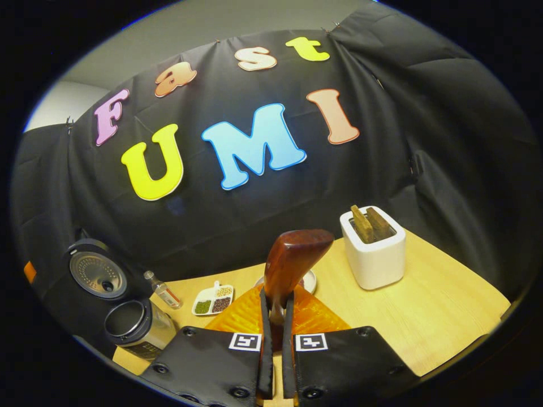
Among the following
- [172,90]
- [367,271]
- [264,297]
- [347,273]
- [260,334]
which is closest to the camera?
[260,334]

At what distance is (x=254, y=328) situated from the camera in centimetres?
7.5

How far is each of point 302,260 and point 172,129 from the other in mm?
806

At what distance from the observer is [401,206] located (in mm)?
691

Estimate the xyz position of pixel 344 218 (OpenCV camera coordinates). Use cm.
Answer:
(19.7, 4.6, 46.8)

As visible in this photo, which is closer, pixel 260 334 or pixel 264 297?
pixel 260 334

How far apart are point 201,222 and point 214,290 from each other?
0.31m

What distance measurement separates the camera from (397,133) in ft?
2.07

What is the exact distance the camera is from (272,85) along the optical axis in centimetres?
63.4

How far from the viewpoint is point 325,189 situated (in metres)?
0.70

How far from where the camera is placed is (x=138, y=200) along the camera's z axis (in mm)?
664

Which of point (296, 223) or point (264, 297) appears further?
point (296, 223)

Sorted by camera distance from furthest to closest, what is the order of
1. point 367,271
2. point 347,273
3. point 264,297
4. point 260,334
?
1. point 347,273
2. point 367,271
3. point 264,297
4. point 260,334

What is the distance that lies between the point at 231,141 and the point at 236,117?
11.6cm

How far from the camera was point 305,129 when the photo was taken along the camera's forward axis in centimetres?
66.3

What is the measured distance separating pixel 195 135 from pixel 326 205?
62.1 cm

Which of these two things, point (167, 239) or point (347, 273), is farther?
point (167, 239)

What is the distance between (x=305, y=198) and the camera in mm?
704

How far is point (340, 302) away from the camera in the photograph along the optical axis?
35.4 centimetres

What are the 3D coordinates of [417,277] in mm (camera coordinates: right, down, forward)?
(348, 200, 298)

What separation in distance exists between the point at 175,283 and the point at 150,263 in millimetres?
176

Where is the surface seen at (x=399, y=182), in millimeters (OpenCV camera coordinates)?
(575, -112, 679)

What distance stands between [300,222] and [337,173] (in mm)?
269
